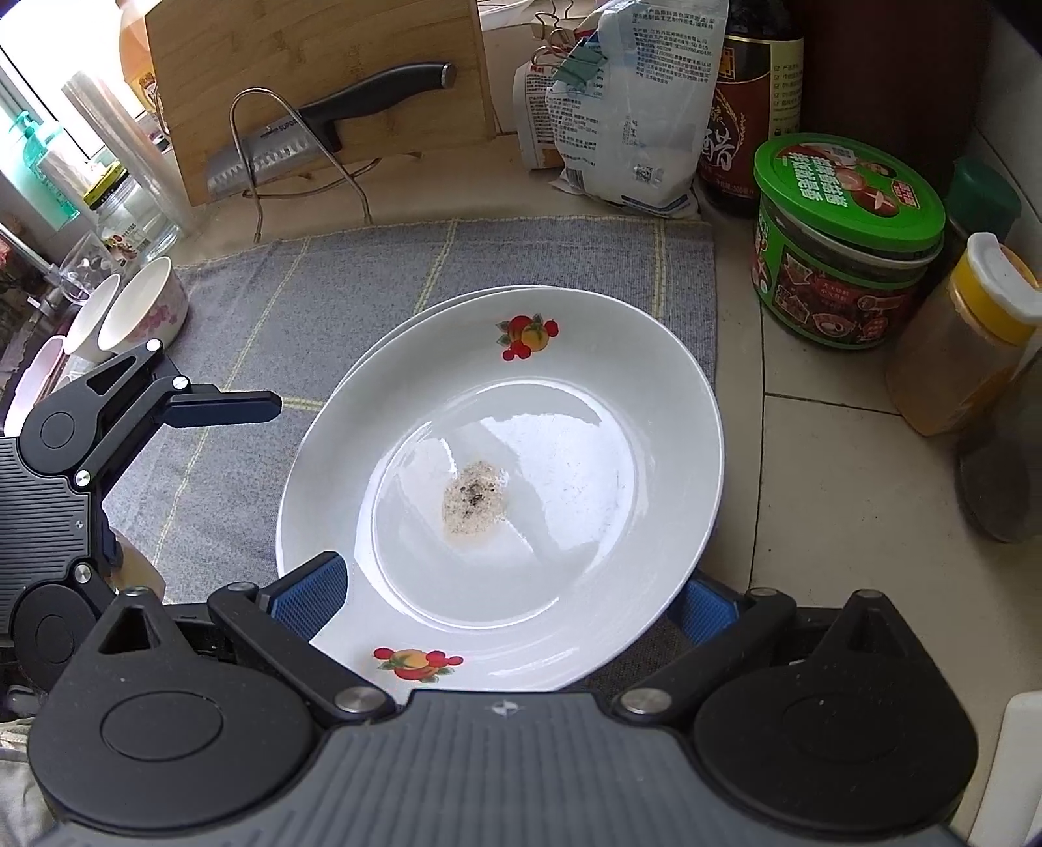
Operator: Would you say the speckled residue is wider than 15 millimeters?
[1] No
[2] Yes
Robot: [2] Yes
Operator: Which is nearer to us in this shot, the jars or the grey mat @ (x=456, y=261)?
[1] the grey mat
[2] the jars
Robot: [2] the jars
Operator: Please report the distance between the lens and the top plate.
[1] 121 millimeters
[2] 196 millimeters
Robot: [2] 196 millimeters
